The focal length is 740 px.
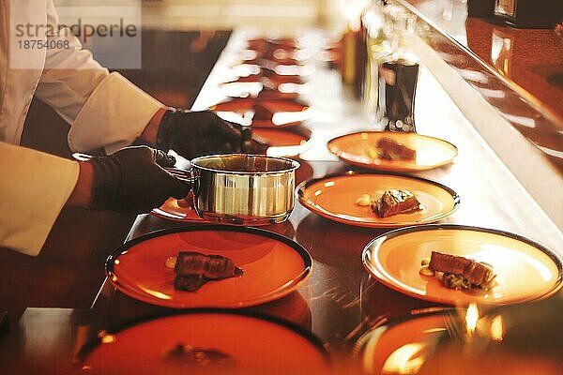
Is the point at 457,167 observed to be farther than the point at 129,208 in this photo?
Yes

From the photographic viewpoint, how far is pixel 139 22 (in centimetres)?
657

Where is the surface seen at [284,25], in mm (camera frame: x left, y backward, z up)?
(-27, -6090, 1340)

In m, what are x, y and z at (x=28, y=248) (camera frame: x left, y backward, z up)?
(0.41, -1.18, -0.10)

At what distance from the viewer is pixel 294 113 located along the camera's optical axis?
91.1 inches

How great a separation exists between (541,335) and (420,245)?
290 millimetres

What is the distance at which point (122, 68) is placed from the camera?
221 inches

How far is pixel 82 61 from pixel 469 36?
1.16m

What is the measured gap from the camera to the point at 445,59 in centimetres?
127

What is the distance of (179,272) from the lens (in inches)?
40.1

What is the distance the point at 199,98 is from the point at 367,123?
60 centimetres

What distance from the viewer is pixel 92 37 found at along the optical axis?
16.9 ft

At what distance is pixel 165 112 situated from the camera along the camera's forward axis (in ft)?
6.05

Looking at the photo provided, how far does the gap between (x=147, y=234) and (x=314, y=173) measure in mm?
584

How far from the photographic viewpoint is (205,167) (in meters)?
1.22

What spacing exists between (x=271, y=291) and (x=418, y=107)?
159 centimetres

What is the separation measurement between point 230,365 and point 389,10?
1.47 metres

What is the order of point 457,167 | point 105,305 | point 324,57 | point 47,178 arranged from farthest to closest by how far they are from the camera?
point 324,57 → point 457,167 → point 47,178 → point 105,305

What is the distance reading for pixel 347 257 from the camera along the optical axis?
3.89ft

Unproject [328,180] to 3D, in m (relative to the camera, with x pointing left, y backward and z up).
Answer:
(-0.10, -1.53, 0.01)

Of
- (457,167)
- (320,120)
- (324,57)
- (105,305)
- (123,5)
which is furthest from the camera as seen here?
(123,5)

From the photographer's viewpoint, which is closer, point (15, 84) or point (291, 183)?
point (291, 183)

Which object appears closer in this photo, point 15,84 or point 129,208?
point 129,208
